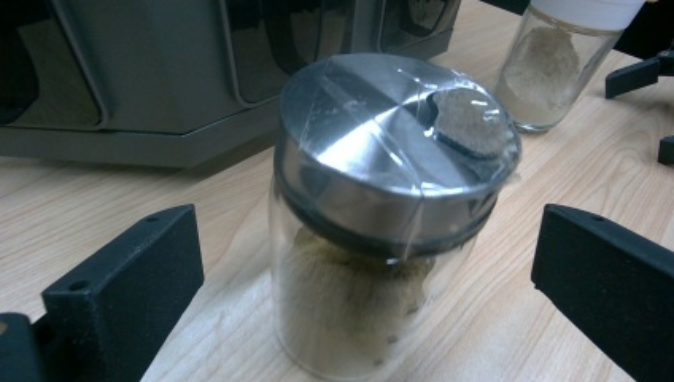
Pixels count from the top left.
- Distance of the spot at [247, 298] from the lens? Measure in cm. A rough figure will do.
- 13 centimeters
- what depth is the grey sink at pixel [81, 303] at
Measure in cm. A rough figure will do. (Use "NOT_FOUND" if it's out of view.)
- NOT_FOUND
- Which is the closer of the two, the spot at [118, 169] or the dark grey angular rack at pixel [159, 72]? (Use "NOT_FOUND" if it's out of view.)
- The dark grey angular rack at pixel [159, 72]
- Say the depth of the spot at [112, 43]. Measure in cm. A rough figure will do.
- 12 centimeters
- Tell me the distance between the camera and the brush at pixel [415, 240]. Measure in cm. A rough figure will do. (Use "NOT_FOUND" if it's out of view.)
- NOT_FOUND
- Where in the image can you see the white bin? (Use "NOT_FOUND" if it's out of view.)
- NOT_FOUND
